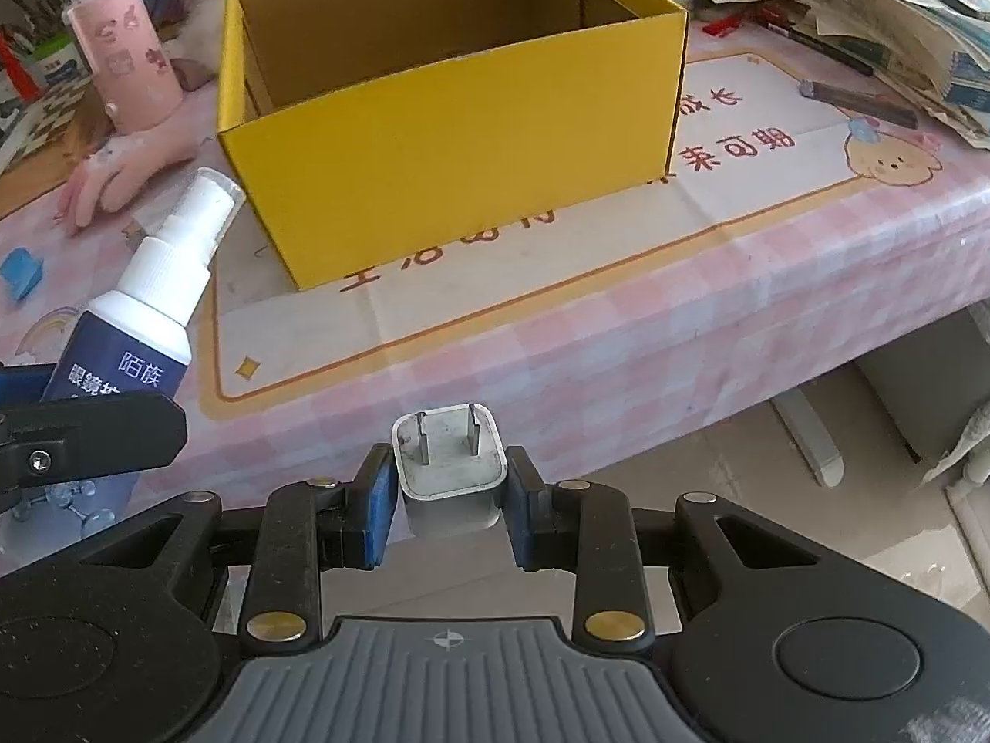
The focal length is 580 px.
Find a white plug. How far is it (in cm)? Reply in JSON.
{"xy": [452, 460], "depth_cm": 12.5}
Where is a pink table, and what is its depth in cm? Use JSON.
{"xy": [809, 287], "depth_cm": 29.4}
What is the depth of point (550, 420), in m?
0.308
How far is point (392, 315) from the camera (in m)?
0.301
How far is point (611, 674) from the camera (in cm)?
4.9
